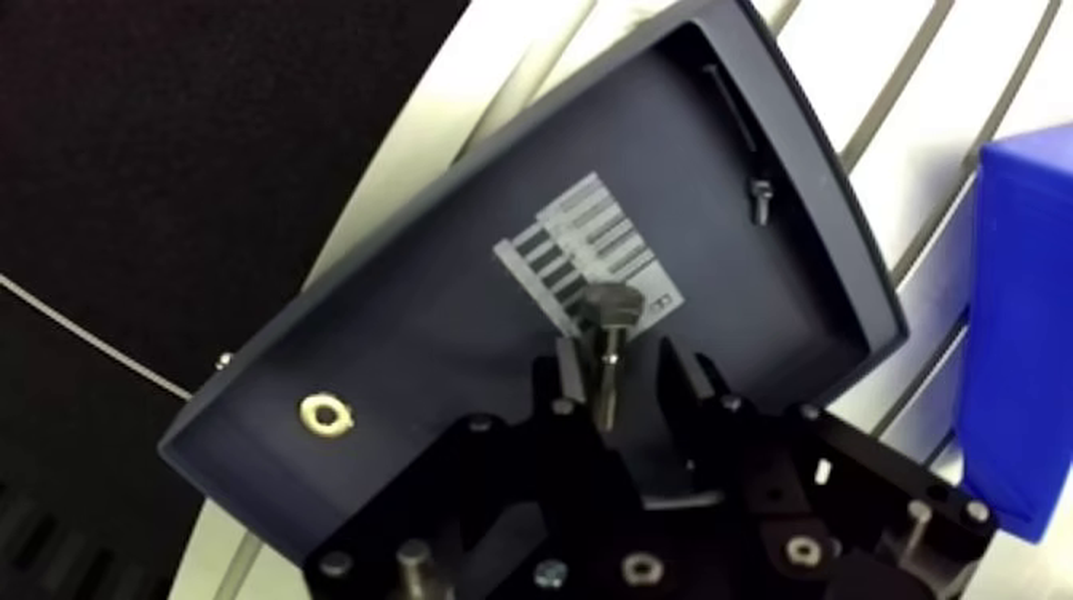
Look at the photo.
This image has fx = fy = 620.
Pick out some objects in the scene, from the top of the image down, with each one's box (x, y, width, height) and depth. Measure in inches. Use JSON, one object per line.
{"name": "dark gray plastic tray", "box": [161, 2, 744, 558], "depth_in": 6.4}
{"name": "yellow ring", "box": [299, 393, 55, 46], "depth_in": 7.5}

